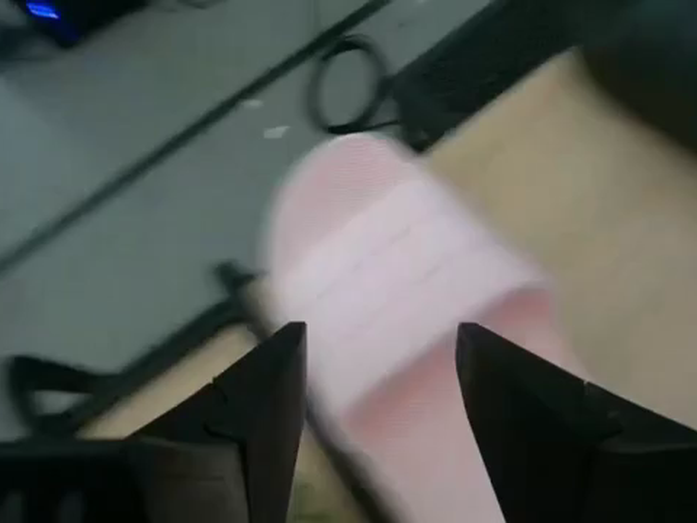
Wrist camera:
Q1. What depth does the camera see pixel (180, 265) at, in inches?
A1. Around 58.6 in.

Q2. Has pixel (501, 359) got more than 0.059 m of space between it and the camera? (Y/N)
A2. Y.

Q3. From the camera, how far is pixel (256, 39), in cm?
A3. Around 179.6 cm.

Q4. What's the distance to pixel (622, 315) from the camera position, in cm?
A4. Around 20.6 cm.

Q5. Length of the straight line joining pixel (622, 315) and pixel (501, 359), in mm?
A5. Around 152 mm.

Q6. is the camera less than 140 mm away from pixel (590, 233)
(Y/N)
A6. N.

